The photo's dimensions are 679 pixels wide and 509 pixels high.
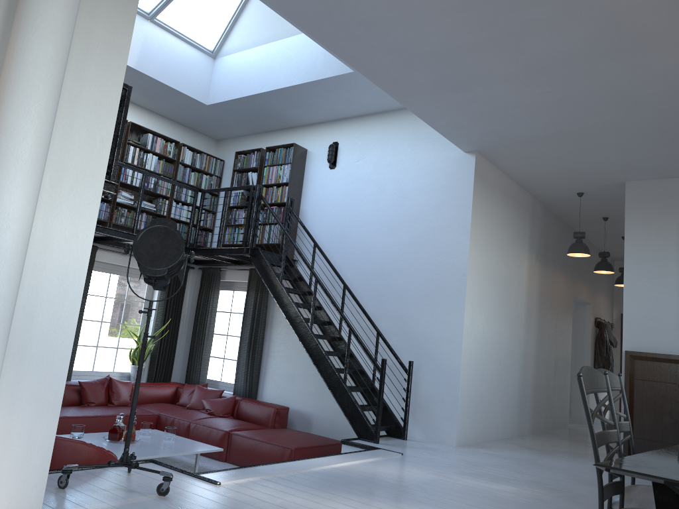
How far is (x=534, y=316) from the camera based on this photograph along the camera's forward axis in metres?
8.39

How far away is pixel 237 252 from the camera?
7.55 meters

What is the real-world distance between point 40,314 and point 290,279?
4838mm

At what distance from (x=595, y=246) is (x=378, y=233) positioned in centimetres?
585

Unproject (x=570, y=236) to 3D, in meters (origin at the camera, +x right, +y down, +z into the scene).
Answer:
(3.91, 0.09, 9.94)

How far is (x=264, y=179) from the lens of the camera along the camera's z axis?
27.8 feet

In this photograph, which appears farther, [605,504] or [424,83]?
[424,83]

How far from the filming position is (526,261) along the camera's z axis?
322 inches

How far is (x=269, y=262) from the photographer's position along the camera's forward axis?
23.9 feet

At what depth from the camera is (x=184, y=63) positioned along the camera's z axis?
7942 millimetres

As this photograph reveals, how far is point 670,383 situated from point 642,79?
365 cm

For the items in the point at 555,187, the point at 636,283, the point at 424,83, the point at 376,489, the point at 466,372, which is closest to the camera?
the point at 376,489

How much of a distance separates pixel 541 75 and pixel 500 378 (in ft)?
13.0

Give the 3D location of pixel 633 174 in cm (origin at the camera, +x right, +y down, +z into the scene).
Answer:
(354, -68, 707)

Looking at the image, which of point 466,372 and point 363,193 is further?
point 363,193

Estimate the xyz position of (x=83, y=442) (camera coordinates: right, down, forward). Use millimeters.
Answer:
(-1631, 1350, 3749)

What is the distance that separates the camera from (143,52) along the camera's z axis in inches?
293

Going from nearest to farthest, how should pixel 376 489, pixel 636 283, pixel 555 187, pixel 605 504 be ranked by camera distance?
1. pixel 376 489
2. pixel 605 504
3. pixel 636 283
4. pixel 555 187

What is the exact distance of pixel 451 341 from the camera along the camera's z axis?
6534 mm

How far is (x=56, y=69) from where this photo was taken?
256 cm

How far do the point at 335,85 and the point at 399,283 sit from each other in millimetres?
2540

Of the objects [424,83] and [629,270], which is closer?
[424,83]

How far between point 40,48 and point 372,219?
535cm
